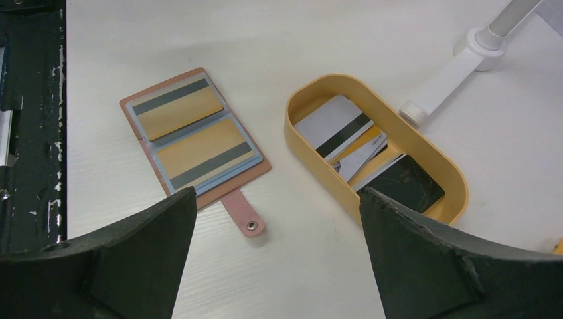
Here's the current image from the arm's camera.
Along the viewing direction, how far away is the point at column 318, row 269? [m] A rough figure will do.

About 0.26 m.

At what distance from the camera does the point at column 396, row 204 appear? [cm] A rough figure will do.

About 12 cm.

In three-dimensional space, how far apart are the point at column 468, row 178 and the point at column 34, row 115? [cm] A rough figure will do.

About 48 cm.

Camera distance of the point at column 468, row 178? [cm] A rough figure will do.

About 31 cm.

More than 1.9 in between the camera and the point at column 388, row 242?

Yes.

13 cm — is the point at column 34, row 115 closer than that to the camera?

No.

